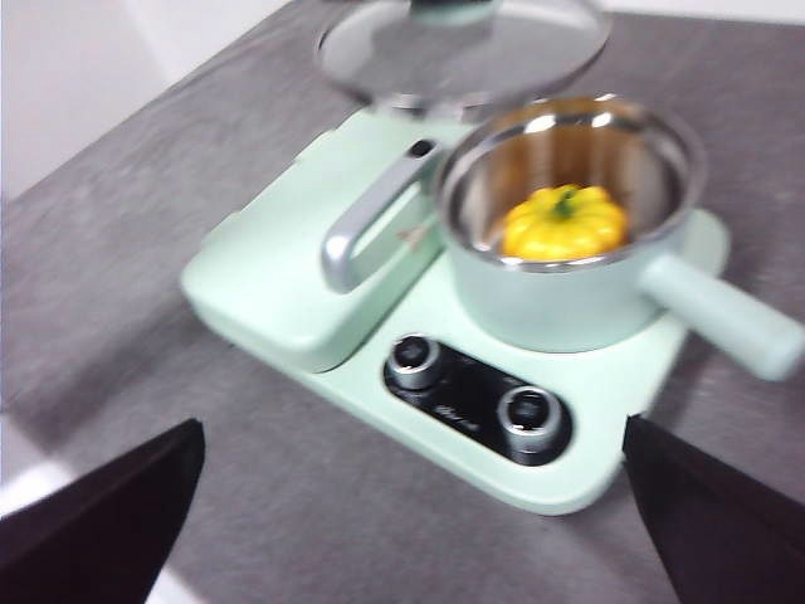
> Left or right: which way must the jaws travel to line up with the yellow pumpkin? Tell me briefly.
Right for the yellow pumpkin.
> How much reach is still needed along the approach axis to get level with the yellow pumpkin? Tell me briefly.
I'd say 25.3 cm.
